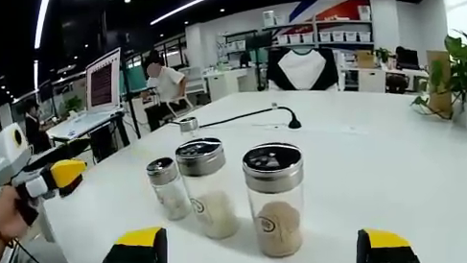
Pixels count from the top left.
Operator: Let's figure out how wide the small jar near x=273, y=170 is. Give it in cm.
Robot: 4.8 centimeters
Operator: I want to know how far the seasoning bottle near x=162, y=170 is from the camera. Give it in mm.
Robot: 243 millimeters
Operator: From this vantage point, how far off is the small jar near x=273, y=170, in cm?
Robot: 15.6 centimeters
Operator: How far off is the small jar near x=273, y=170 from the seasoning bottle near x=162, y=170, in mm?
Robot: 165 millimeters
